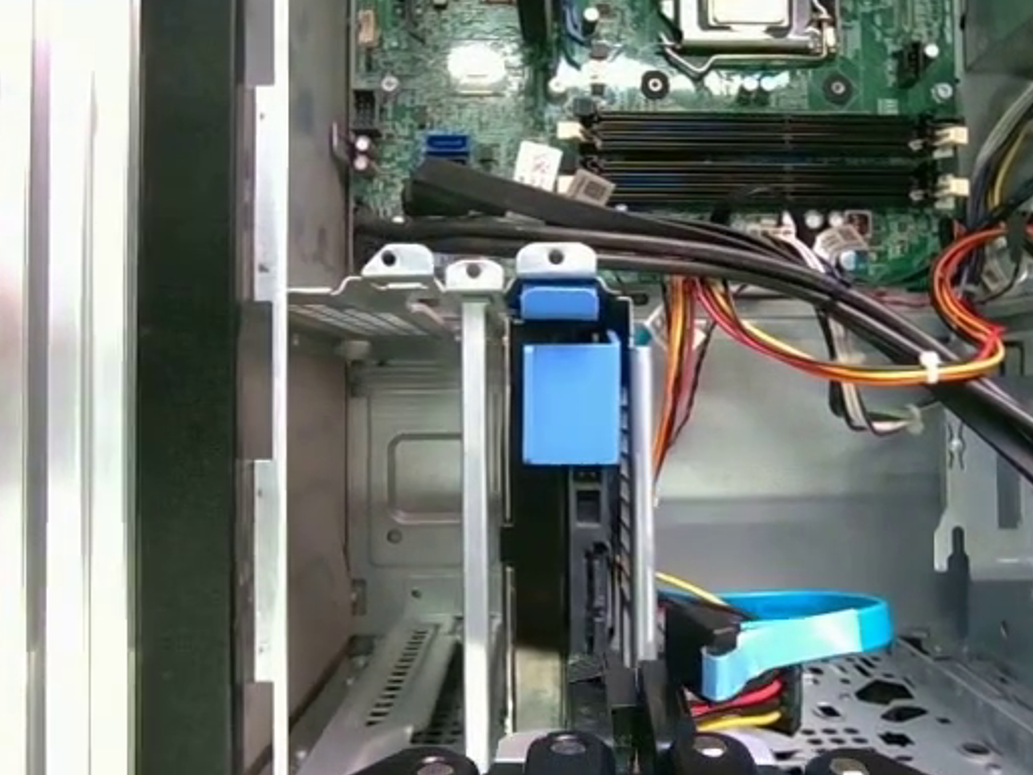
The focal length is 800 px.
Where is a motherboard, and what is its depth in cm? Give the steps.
Position in the image: (693, 47)
Edge pixels: (354, 79), (955, 79)
Span in the image = 955 − 354 = 601 px
True span ≈ 24.4 cm
Distance from the camera = focal length × true span / span in the image = 800 × 24.4 / 601 = 32.5 cm
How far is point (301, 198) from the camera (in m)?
0.25
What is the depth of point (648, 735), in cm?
12.5
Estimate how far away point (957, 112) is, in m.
0.33
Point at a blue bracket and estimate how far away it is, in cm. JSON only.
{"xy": [801, 624], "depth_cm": 16.4}
